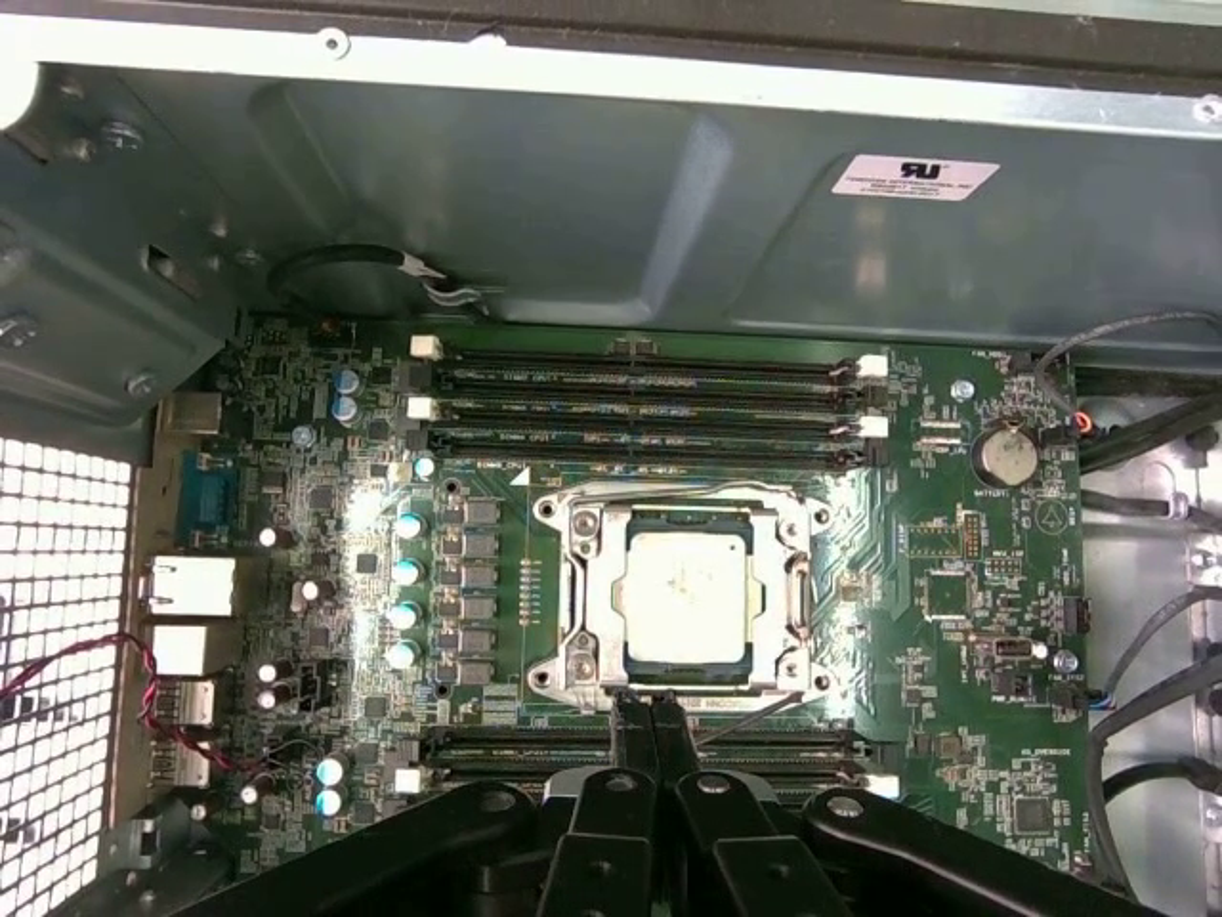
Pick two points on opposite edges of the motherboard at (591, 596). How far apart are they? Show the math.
Physical span ≈ 28.6 cm
Edges: (260, 596), (1081, 596)
Span in the image = 1081 - 260 = 821 px
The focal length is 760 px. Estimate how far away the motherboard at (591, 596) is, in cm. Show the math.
Depth = focal length * physical span / span in the image = 760 * 28.6 / 821 = 26.5 cm
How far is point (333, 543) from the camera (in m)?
0.253
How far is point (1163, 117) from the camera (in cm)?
12.2
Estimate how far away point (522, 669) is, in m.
0.253
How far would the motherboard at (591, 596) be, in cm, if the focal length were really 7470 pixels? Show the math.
Depth = focal length * physical span / span in the image = 7470 * 28.6 / 821 = 260.2 cm
